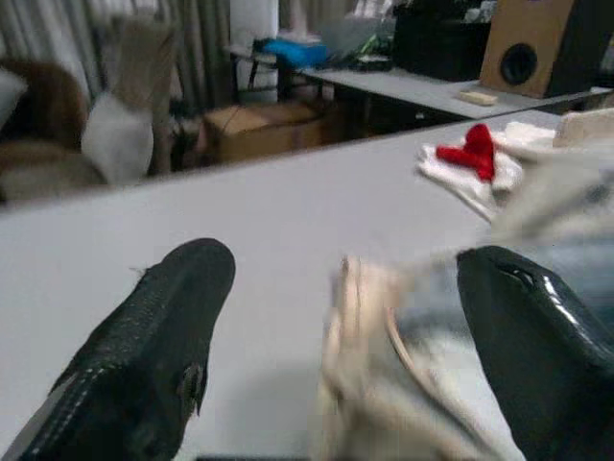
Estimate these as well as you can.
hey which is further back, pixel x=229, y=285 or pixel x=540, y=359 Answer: pixel x=229, y=285
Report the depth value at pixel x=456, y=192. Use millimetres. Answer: 520 millimeters
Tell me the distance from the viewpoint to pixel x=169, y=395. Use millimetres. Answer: 66 millimeters
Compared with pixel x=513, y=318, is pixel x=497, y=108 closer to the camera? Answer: nope
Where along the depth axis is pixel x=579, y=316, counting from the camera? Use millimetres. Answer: 66 millimeters
